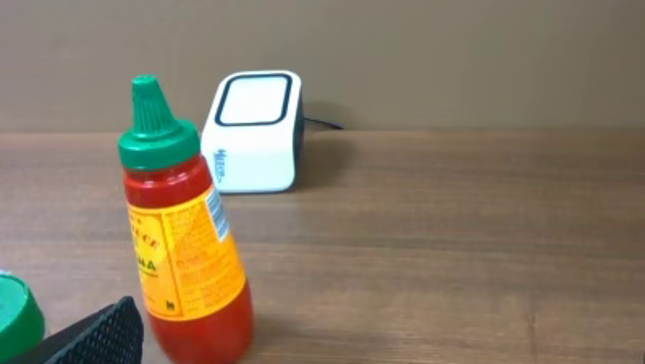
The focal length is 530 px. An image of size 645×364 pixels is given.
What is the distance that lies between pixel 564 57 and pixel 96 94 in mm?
578

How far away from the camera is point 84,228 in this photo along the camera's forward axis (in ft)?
1.690

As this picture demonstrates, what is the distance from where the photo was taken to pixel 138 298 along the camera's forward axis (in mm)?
419

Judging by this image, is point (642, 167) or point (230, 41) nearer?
point (642, 167)

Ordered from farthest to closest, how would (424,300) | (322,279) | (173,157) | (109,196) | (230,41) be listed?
(230,41) → (109,196) → (322,279) → (424,300) → (173,157)

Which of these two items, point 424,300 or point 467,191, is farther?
point 467,191

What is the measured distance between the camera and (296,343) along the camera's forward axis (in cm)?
35.7

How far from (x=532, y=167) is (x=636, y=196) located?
0.103 m

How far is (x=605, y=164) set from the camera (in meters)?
0.510

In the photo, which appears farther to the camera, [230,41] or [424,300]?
[230,41]

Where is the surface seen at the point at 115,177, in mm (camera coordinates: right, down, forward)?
(-220, -7, 603)

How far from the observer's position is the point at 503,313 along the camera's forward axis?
1.164 feet

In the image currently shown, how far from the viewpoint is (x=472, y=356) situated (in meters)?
0.326

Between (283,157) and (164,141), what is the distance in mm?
239

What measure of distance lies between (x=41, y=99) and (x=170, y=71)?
187 millimetres

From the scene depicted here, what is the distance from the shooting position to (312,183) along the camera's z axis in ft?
1.784

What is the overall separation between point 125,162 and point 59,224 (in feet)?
0.937

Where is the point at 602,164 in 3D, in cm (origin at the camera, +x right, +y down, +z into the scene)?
(29.0, -1.7, 51.1)

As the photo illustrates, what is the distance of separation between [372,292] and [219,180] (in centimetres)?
21.4

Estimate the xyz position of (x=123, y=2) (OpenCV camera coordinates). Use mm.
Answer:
(-229, -210, 630)

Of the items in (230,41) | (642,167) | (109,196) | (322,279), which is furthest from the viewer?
(230,41)

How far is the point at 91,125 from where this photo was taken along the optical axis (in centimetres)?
72.8

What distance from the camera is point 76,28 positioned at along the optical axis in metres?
0.660
